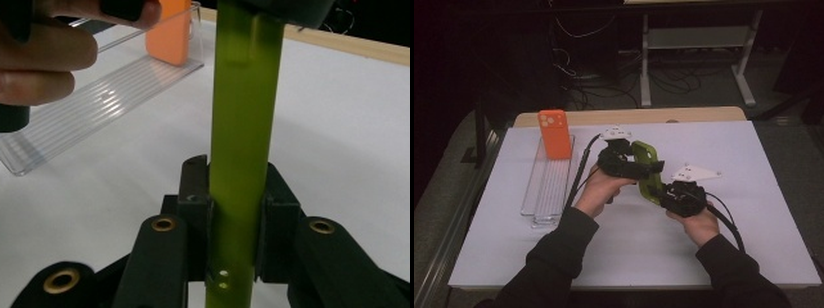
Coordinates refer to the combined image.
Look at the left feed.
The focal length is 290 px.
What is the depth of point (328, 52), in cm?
35.6
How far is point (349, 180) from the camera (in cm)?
21.4
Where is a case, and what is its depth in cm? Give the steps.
Location: (240, 132)
Opposite edges: (211, 157), (267, 160)
Size in pixels = sqrt((267 - 211)**2 + (160 - 157)**2) = 56 px
Physical size ~ 1.4 cm
Distance from the camera = focal length * physical size / size in pixels = 290 * 1.4 / 56 = 7.2 cm
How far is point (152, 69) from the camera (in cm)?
37.5
